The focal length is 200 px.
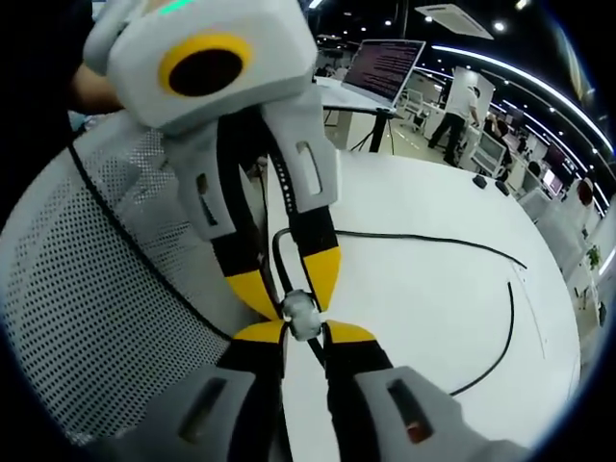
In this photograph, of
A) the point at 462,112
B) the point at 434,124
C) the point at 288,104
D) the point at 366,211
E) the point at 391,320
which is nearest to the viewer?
the point at 288,104

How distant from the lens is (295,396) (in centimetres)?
15.8

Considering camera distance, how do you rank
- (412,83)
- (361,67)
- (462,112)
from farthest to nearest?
(412,83), (462,112), (361,67)

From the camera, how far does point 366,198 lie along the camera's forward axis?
0.388 metres

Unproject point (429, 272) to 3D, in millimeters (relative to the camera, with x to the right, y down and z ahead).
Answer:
(195, 63, 279)

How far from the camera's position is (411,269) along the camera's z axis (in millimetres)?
281

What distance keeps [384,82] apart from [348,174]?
12.93 inches

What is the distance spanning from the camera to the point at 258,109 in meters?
0.083

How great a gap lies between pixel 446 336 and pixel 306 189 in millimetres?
276

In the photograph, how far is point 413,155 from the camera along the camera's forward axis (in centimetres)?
259.2

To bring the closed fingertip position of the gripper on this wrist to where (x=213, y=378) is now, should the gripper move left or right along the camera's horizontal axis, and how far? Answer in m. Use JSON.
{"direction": "left", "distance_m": 0.037}

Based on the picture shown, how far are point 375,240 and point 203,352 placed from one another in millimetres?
282

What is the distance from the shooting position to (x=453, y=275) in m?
0.278

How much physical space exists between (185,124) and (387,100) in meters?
0.554

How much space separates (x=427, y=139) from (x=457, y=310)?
444.0 cm

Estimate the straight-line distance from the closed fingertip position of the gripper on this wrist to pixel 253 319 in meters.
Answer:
0.115

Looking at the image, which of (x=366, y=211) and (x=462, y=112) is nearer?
(x=366, y=211)

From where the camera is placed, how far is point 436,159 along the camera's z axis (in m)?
2.685

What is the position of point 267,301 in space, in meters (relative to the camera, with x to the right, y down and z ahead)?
(-0.023, 0.039, 0.109)

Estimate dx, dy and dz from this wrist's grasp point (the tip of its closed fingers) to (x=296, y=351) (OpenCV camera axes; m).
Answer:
(-0.016, 0.066, 0.067)

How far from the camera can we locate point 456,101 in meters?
2.084

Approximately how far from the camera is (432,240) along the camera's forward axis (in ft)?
1.082

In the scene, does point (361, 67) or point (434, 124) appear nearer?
point (361, 67)

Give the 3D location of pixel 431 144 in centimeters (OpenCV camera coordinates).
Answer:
(227.3, -162.4, 297.5)

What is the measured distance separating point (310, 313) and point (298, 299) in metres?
0.011

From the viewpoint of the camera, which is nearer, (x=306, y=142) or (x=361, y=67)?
(x=306, y=142)

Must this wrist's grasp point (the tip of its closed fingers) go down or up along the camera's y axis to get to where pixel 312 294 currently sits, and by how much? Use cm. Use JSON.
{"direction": "up", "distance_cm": 2.4}
